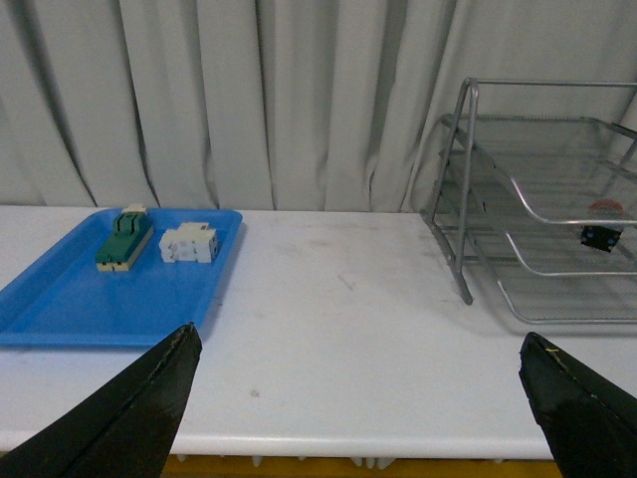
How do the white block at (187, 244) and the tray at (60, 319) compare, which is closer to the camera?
the tray
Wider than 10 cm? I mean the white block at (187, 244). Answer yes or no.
no
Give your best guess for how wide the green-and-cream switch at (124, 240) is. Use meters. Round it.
about 0.06 m
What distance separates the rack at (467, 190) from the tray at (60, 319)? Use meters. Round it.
about 0.54 m
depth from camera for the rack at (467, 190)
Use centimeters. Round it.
about 52 cm
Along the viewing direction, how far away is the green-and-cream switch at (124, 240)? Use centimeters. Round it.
about 60 cm
